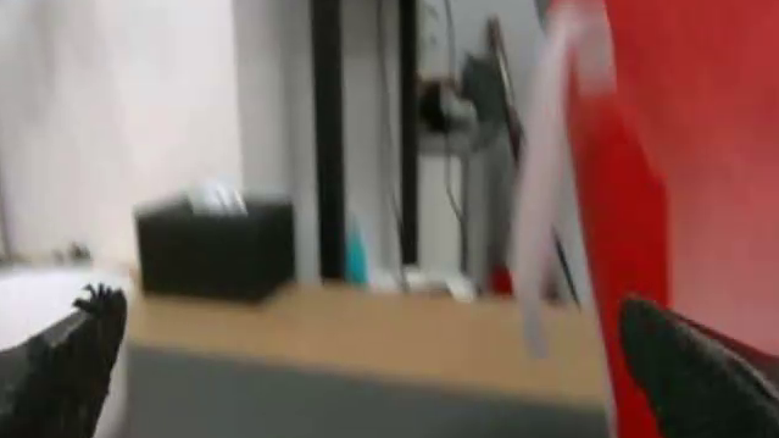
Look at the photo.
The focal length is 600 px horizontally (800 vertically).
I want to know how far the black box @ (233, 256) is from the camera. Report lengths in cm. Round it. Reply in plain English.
The black box @ (233, 256) appears at a camera distance of 82 centimeters.
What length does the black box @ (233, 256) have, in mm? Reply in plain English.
The maximum extent of the black box @ (233, 256) is roughly 227 millimeters.
